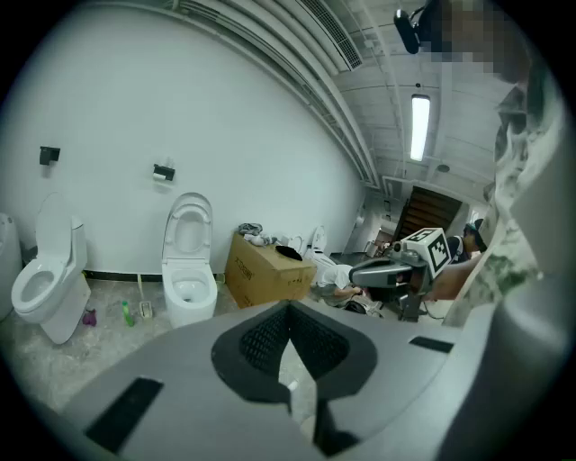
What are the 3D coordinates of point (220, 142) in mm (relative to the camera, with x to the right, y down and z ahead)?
(-646, -867, 1111)

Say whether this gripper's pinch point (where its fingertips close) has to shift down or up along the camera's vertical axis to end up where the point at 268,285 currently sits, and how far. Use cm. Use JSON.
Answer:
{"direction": "down", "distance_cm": 37.5}

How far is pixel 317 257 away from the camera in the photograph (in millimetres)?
2511

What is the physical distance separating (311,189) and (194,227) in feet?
5.944

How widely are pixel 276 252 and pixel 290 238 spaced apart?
0.557 m

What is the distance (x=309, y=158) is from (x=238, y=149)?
113.2 centimetres

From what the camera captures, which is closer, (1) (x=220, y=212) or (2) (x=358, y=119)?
(1) (x=220, y=212)

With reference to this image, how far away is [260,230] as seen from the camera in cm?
163.8

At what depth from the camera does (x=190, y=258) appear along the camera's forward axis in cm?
99.6

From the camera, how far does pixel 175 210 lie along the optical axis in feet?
2.875

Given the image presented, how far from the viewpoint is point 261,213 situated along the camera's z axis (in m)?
1.708

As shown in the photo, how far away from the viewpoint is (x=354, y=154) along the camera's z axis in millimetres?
2513

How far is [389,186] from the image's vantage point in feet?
10.565

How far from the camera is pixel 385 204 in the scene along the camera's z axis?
4.409 metres

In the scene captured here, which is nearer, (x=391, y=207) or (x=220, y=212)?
(x=220, y=212)

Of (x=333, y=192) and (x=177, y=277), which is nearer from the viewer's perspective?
(x=177, y=277)

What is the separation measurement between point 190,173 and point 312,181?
1758 millimetres

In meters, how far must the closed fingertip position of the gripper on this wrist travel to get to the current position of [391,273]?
0.165

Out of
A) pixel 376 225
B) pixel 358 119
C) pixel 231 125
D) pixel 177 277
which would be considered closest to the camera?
pixel 177 277

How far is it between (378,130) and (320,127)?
3.495 feet

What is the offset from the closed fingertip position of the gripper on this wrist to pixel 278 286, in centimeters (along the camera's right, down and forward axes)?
(-7.8, 39.4, 93.8)

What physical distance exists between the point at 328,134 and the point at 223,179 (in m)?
1.966

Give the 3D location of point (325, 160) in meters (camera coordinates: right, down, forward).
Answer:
(0.677, -1.259, 2.212)

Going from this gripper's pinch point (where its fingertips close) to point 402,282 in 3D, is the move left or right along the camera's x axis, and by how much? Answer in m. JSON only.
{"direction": "right", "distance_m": 0.178}

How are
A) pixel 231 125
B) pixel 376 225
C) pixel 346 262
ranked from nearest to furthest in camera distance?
pixel 231 125 → pixel 346 262 → pixel 376 225

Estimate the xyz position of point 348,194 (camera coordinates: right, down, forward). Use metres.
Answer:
(1.561, -0.950, 3.216)

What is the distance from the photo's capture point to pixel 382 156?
2.390 m
